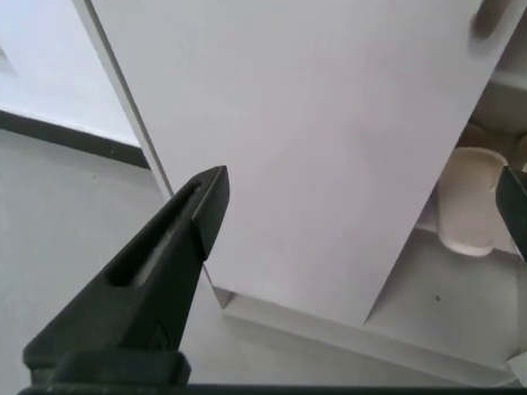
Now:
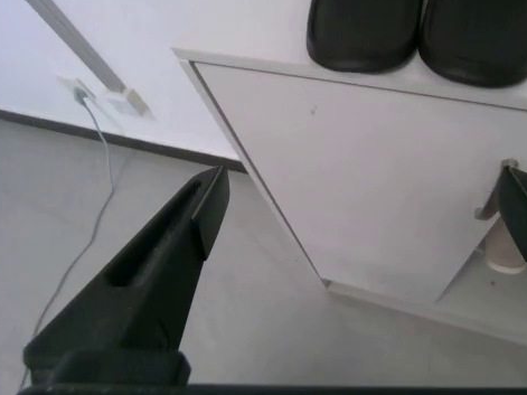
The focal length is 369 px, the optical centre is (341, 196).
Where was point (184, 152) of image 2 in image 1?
[55, 130]
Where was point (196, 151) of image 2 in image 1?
[72, 129]
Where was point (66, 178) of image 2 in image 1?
out of view
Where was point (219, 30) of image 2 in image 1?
out of view
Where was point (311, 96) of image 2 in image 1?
out of view
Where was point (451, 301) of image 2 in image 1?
[388, 320]
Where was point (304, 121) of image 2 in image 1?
out of view
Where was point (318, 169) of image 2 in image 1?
out of view
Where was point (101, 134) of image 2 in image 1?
out of view
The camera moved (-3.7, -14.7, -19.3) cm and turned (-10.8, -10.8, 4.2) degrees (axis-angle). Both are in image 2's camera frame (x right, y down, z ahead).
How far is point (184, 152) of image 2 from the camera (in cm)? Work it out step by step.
Same point in image 1: (55, 130)
Lens distortion: small
Corrected for the turn = (55, 130) rotated by (10.8, 10.8, -4.2) degrees = (138, 85)
Shift in y = 85 - 152 = -67 px
Pixels from centre = 85 - 196 = -111 px
Depth = (focal length * move down - pixels from centre * move ahead) / shift = (369 * (-14.7) - (-111) * (-19.3)) / (-67) = (-5424.3 - 2142.3) / (-67) = -7566.6 / (-67) = 112.9 cm
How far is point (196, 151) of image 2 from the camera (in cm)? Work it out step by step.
Same point in image 1: (72, 129)
Lens distortion: small
Corrected for the turn = (72, 129) rotated by (10.8, 10.8, -4.2) degrees = (151, 82)
Shift in y = 82 - 151 = -69 px
Pixels from centre = 82 - 196 = -114 px
Depth = (focal length * move down - pixels from centre * move ahead) / shift = (369 * (-14.7) - (-114) * (-19.3)) / (-69) = (-5424.3 - 2200.2) / (-69) = -7624.5 / (-69) = 110.5 cm
